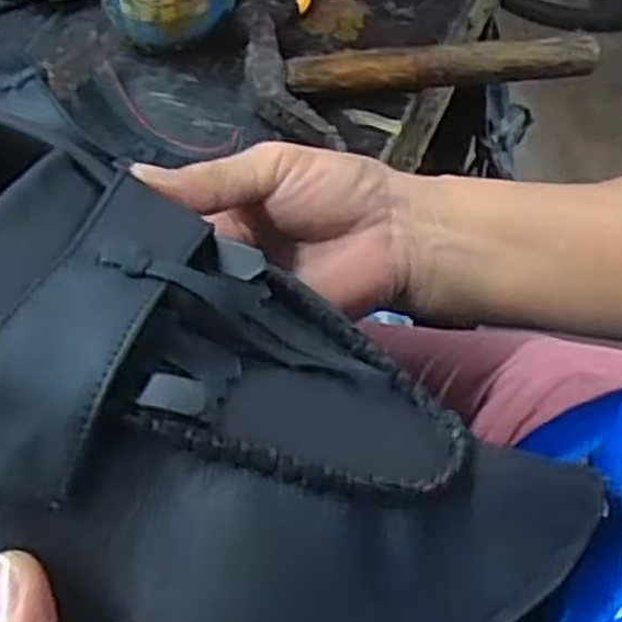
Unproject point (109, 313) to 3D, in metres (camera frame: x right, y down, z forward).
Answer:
(-0.053, 0.000, 0.235)

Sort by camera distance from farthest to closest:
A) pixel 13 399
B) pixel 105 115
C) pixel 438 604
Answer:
1. pixel 105 115
2. pixel 438 604
3. pixel 13 399

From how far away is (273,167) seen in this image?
33.5cm

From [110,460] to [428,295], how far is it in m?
0.167

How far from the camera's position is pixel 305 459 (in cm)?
23.9

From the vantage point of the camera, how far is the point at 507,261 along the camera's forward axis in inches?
13.85

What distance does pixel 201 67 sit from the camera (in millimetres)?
472

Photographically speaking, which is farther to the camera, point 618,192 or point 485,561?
point 618,192

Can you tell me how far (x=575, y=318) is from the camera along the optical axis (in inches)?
14.24

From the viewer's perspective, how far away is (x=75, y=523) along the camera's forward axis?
0.230 metres

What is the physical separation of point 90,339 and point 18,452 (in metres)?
0.031

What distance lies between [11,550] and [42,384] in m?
0.040

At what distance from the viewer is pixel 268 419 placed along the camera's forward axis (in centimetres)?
24.9

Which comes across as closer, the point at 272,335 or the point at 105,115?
the point at 272,335

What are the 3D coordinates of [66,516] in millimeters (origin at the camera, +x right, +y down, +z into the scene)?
(-60, 50, 229)

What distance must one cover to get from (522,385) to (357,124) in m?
0.180

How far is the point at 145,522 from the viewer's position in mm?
233

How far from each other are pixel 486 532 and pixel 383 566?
0.032 metres

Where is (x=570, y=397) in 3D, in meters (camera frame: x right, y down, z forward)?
(0.142, 0.047, 0.485)

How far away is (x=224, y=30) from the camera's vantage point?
1.540 feet

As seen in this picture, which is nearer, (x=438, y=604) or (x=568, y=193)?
(x=438, y=604)

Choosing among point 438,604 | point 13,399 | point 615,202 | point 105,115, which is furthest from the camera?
point 105,115

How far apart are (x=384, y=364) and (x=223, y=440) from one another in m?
0.072
